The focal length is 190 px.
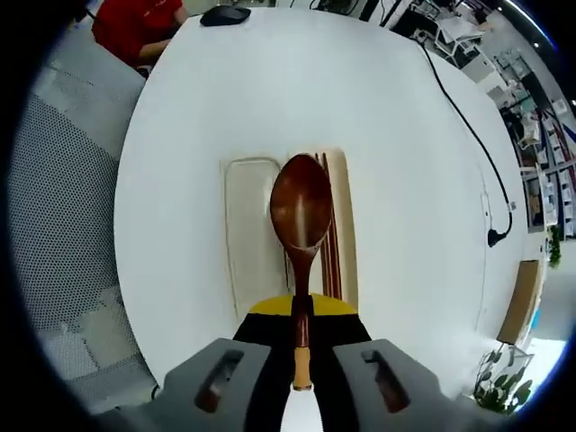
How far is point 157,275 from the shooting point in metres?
0.145

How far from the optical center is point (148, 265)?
14.4 cm

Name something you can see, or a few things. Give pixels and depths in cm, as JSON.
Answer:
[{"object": "pale wooden cutlery case", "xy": [253, 236], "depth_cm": 16.6}, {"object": "dark wooden spoon", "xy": [301, 211], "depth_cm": 11.9}, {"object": "round white table", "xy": [396, 207], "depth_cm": 19.6}]

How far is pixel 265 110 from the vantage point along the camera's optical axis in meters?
0.187

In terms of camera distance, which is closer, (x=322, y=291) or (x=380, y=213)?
(x=322, y=291)

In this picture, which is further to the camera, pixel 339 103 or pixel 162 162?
pixel 339 103

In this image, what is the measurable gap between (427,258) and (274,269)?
18.7cm

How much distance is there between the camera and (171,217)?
0.511 feet

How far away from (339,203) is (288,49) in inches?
9.52

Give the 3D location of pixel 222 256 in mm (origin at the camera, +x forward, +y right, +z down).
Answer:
(160, -68, 41)

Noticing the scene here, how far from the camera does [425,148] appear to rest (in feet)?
0.721

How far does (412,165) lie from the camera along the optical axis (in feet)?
0.687

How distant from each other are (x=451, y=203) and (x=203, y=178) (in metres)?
0.323

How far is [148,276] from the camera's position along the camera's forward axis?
14.2 centimetres

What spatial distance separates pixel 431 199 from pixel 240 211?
23.4cm

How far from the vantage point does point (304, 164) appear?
121 millimetres

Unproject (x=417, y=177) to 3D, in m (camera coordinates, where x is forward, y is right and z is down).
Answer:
(0.208, 0.154, -0.043)

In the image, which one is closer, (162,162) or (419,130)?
(162,162)
